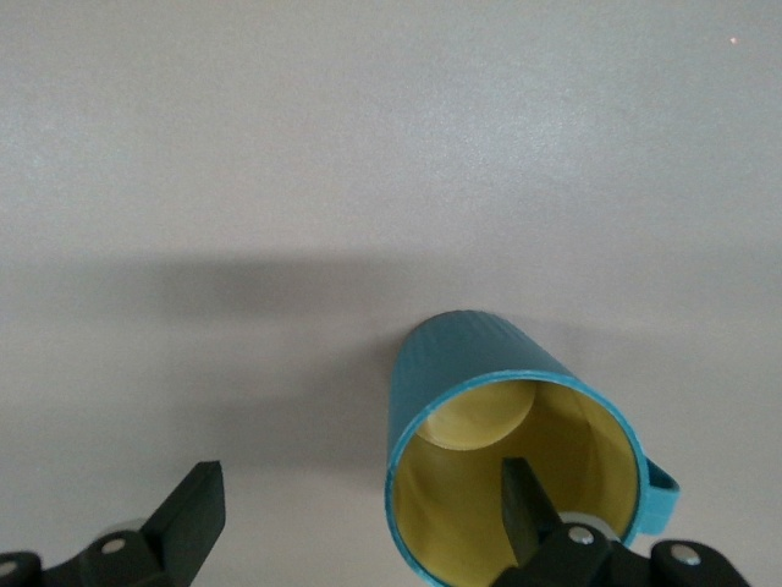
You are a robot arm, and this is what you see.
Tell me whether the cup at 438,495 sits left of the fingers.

no

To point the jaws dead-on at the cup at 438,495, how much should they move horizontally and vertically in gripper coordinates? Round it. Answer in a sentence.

The alignment correction needed for the cup at 438,495 in the gripper frame is 1 in to the right and 1 in down.

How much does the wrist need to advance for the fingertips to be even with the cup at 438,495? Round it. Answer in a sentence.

The remaining forward travel before the fingers are even with the cup at 438,495 is 1 in.

